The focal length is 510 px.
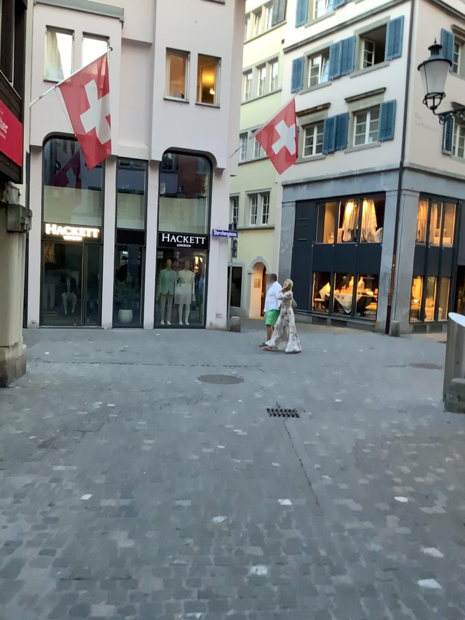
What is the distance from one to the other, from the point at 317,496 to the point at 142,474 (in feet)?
4.20

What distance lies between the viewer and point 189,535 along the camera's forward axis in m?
2.89

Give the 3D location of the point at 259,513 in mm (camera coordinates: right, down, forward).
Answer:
(175, 1332, 3256)

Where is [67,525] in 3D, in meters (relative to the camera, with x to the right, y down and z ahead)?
(-0.93, 1.26, 2.92)

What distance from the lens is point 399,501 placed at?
359 centimetres

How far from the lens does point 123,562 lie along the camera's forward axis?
101 inches

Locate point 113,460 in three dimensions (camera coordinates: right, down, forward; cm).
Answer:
(-94, 125, 409)

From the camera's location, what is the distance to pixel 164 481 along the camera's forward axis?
3699mm

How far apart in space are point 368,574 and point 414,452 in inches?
91.1

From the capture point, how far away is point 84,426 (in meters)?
4.99

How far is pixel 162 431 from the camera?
497 cm

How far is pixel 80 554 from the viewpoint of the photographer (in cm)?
261

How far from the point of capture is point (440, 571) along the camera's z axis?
2664 millimetres

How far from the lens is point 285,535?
2.98 metres
